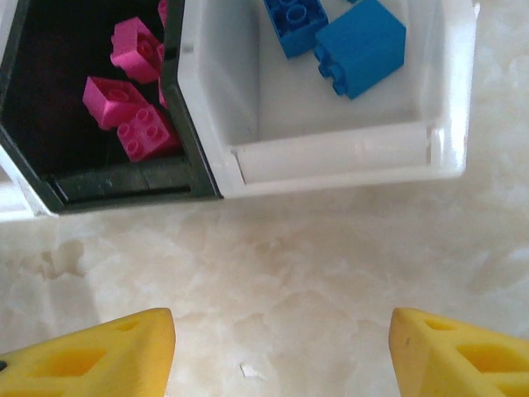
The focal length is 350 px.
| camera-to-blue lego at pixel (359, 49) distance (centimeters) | 18.2 |
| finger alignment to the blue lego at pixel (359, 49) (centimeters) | right by 4.2 / up by 6.3 |
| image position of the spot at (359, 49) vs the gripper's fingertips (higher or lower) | higher |
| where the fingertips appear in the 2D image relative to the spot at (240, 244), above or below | below |
